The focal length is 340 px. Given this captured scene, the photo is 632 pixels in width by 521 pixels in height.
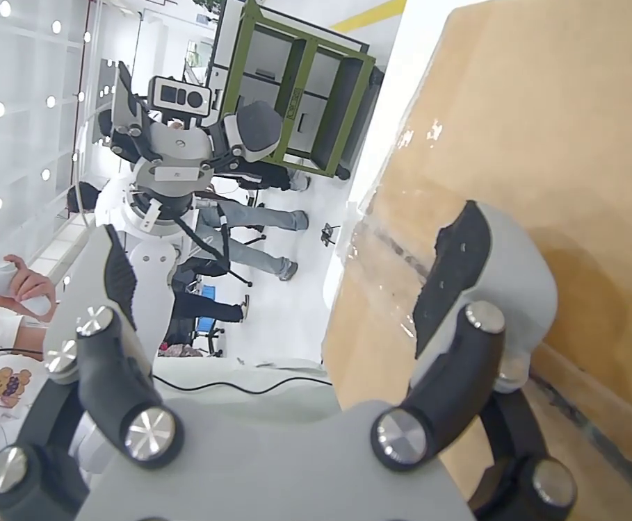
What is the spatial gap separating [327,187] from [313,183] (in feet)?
0.742

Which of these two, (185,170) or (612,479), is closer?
(612,479)

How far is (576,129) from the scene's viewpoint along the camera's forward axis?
0.101 metres

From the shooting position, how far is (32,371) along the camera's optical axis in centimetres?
59.0

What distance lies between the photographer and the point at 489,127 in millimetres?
130

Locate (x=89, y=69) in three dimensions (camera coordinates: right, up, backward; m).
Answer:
(-4.160, 3.430, -5.191)

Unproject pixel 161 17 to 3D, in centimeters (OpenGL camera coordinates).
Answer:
(-260.9, 404.4, -476.1)

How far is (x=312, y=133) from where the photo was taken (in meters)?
1.772

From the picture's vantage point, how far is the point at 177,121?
334 mm

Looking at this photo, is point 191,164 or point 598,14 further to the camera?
point 191,164

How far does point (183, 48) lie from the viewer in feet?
16.197

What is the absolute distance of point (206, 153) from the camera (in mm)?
283

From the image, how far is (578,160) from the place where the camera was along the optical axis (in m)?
0.101

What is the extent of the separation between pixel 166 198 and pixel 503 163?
0.276 m

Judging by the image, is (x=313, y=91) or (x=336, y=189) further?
(x=336, y=189)

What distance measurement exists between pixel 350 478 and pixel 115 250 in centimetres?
9.0

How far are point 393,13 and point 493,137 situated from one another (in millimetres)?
1924
